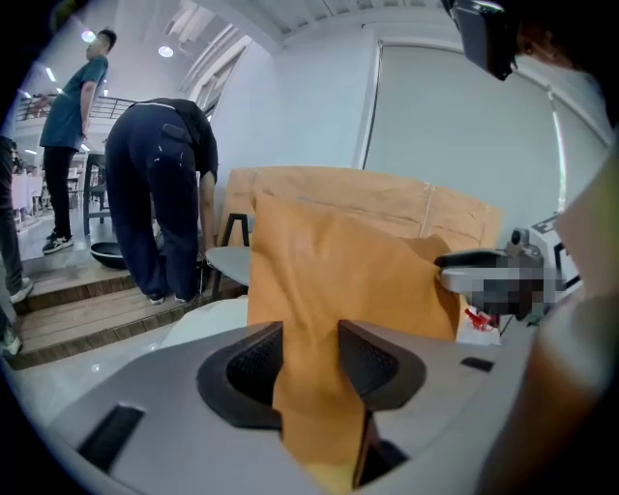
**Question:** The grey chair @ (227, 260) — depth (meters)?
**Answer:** About 0.61 meters

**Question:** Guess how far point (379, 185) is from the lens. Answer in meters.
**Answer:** About 0.68 meters

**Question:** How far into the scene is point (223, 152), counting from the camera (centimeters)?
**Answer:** About 138 centimeters

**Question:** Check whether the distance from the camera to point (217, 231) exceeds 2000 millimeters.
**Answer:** Nope

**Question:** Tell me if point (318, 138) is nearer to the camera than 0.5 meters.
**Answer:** Nope

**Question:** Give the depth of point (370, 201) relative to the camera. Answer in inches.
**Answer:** About 28 inches

